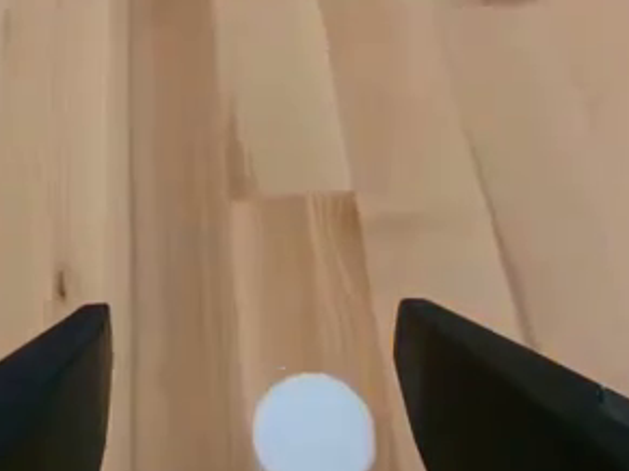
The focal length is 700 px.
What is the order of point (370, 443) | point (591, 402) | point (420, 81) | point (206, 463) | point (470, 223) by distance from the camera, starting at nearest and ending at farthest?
point (591, 402) → point (370, 443) → point (206, 463) → point (470, 223) → point (420, 81)

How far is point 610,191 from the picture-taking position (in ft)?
0.848

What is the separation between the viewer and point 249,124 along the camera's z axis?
26.0 centimetres

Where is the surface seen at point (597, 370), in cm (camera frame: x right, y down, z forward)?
(8.3, 4.0, 22.9)

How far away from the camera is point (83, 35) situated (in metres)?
0.273

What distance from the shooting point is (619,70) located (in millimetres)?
283

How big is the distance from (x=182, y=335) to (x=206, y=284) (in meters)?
0.019

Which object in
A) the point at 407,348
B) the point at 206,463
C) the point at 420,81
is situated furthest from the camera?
the point at 420,81

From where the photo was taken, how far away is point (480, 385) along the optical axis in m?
0.086

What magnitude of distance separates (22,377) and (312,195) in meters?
0.179

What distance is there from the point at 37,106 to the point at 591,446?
239mm

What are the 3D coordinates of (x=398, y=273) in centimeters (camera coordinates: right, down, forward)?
(2.6, 1.2, 23.8)

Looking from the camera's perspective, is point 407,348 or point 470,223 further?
point 470,223

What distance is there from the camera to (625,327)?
23.6 cm

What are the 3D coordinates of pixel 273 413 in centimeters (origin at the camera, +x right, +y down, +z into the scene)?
(-0.9, 3.8, 15.2)

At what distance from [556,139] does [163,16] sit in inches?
6.22

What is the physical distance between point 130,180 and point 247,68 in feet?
0.216

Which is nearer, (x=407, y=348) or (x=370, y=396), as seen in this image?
(x=407, y=348)

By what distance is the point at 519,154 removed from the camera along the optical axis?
0.263 meters

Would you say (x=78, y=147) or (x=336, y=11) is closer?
(x=78, y=147)

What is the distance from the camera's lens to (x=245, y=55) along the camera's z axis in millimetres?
274

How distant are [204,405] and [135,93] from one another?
0.123 m

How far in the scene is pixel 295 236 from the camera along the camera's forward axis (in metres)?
0.241
